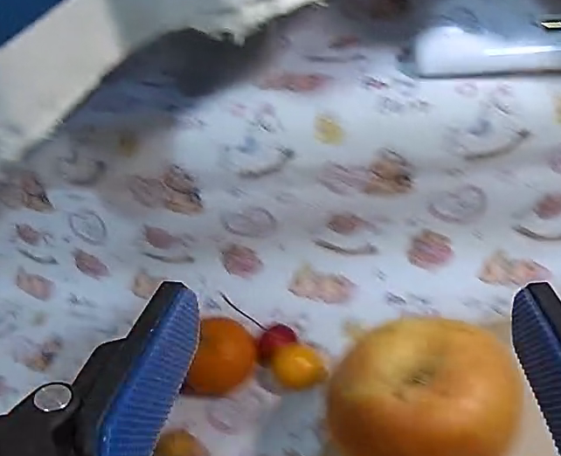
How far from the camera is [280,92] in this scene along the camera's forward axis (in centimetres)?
30.9

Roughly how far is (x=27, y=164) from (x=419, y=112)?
0.920 feet

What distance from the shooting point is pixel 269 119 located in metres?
0.304

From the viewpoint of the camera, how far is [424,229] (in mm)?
338

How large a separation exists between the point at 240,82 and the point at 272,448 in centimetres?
21.9

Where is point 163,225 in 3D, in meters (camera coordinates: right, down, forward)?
(-0.081, 0.000, 0.368)

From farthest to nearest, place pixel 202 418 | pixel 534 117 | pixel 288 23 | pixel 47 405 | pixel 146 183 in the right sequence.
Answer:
pixel 288 23, pixel 146 183, pixel 202 418, pixel 534 117, pixel 47 405

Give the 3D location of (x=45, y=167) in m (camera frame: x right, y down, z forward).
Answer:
(-0.172, -0.039, 0.365)

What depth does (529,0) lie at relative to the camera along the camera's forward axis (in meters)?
0.310

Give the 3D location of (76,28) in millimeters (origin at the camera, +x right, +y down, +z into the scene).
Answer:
(-103, -93, 238)

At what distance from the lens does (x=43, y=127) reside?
238mm

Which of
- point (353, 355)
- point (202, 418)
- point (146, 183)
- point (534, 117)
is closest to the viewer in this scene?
point (353, 355)

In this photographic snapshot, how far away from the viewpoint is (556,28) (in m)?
0.240

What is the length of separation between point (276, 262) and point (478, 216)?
0.472 ft

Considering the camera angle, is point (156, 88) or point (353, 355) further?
point (156, 88)

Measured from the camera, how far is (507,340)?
0.271m

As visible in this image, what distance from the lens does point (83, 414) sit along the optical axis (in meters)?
0.078

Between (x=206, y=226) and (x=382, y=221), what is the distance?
0.116m

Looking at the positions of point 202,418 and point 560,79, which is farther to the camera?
point 202,418

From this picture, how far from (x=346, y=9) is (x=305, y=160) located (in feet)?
0.439

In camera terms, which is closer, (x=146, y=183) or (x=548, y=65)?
(x=548, y=65)

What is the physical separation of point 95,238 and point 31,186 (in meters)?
0.064

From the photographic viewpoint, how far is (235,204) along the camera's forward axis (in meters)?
0.342
